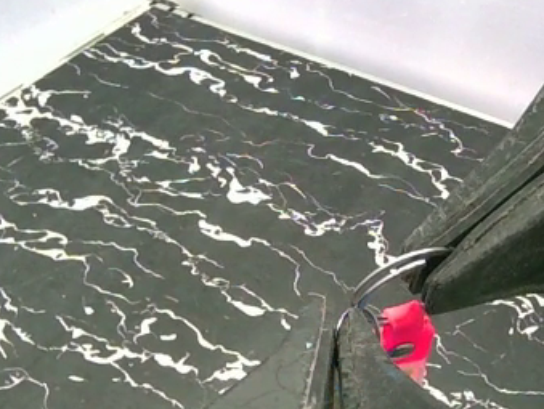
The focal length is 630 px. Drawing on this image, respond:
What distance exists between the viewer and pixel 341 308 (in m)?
0.493

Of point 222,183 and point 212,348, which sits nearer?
point 212,348

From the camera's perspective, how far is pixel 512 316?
48.5cm

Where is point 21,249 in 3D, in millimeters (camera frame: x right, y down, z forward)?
(-205, 38, 543)

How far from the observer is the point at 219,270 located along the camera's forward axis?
1.719 feet

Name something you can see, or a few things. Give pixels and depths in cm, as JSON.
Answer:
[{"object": "desk", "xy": [82, 236], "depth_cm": 55.2}]

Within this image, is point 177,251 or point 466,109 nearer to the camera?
point 177,251

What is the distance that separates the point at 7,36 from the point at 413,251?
673 mm

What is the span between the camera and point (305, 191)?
23.30 inches

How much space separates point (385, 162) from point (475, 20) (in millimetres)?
191

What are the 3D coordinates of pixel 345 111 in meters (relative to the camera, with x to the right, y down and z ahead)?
(0.081, -0.100, 0.683)

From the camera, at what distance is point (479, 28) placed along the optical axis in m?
0.666

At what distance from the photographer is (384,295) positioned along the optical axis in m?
0.502

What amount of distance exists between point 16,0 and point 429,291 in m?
0.685

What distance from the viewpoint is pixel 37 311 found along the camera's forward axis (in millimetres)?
495

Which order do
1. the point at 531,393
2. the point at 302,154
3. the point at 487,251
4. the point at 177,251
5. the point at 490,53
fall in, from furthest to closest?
the point at 490,53 → the point at 302,154 → the point at 177,251 → the point at 531,393 → the point at 487,251

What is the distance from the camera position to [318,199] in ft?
1.917

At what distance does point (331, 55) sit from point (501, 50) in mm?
209
